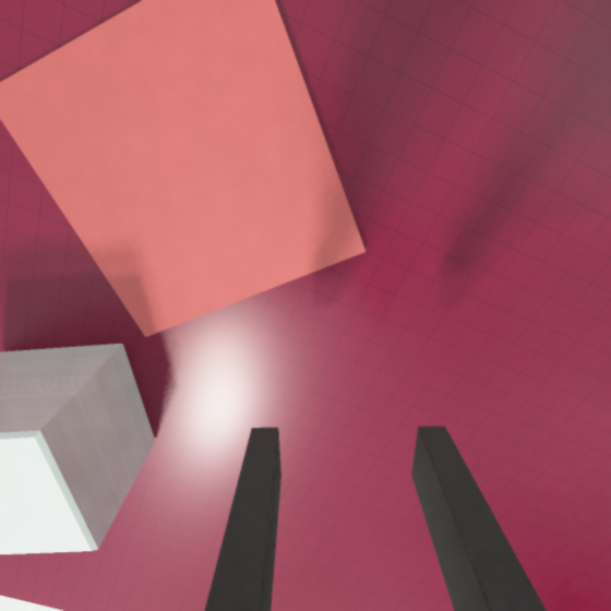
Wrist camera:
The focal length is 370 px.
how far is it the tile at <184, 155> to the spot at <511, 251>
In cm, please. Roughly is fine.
Approximately 11 cm

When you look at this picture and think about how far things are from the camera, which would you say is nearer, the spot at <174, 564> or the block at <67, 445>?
The block at <67, 445>

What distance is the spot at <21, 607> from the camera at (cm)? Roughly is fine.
Approximately 169 cm

